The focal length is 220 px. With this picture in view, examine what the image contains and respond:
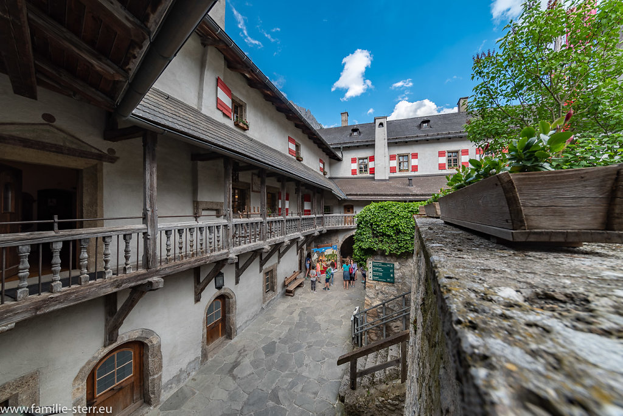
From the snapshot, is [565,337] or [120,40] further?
[120,40]

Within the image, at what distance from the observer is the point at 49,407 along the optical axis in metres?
3.27

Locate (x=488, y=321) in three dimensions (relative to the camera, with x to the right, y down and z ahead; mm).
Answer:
(429, 275, 531)

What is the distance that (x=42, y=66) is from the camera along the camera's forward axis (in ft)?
8.67

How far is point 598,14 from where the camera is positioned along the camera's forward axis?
4770 millimetres

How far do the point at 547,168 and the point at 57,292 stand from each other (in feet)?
16.7

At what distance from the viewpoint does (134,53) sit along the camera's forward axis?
2.37 m

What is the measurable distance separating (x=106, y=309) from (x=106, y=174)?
2436mm

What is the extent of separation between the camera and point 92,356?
3.71 meters

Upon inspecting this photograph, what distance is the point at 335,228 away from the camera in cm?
1401

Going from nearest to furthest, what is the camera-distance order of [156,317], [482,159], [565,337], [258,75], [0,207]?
[565,337]
[482,159]
[0,207]
[156,317]
[258,75]

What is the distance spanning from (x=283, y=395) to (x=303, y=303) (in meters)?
4.46

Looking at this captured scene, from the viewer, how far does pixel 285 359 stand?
239 inches

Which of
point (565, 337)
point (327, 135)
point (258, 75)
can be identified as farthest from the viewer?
point (327, 135)

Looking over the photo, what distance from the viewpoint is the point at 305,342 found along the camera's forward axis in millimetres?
6766

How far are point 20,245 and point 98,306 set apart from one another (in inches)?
70.3

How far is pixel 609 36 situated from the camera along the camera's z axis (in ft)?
15.7

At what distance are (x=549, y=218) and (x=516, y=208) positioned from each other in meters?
0.14

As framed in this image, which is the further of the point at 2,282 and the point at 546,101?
the point at 546,101

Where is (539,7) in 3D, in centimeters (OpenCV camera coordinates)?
(542, -475, 520)

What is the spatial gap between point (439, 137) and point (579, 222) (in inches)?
725

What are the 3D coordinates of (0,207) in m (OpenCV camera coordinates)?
(-4.87, 0.00, 3.44)

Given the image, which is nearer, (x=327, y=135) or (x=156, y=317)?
(x=156, y=317)
